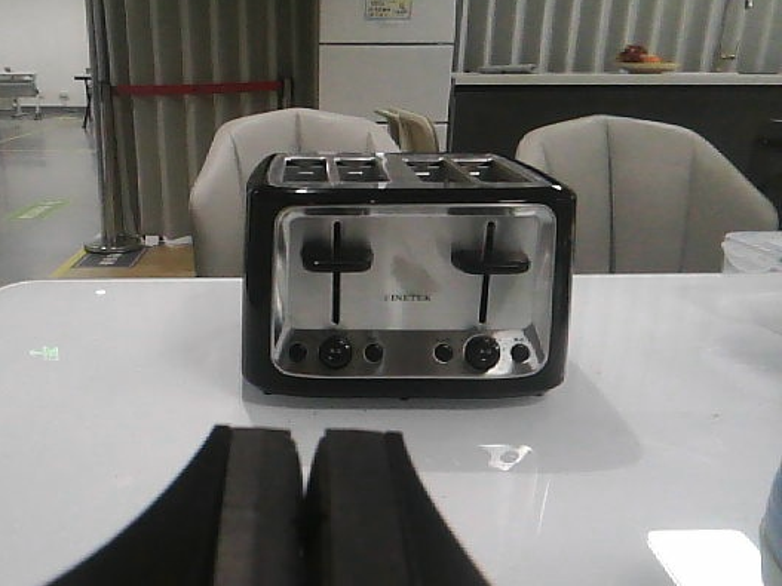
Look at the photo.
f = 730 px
1. What's the toaster's width, in metres? Leave out the unit.
0.250
